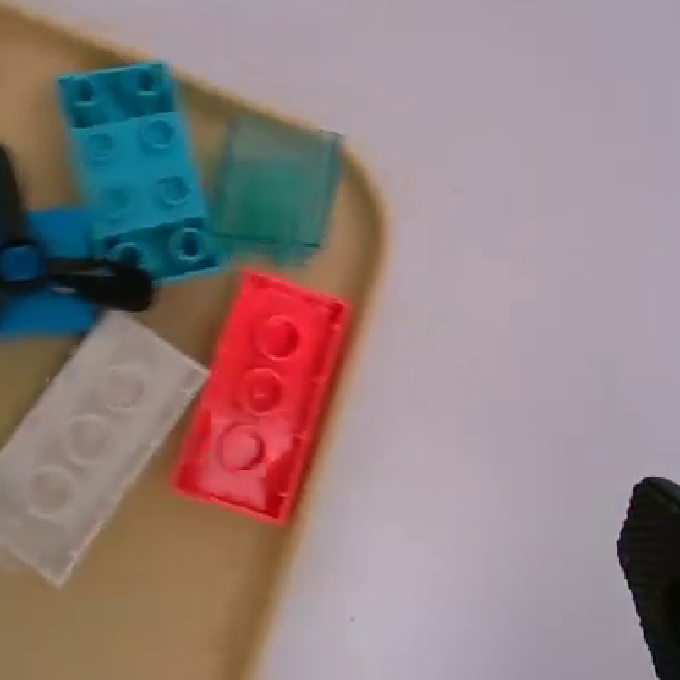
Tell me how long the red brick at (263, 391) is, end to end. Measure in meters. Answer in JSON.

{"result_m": 0.064}

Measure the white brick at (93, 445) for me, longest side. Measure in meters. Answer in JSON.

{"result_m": 0.065}

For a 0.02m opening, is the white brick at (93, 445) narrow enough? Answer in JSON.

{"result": false}

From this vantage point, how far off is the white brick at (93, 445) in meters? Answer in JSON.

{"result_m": 0.173}

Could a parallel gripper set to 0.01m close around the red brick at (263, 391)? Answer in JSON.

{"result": false}

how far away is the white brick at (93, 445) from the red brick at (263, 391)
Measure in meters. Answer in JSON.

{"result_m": 0.047}

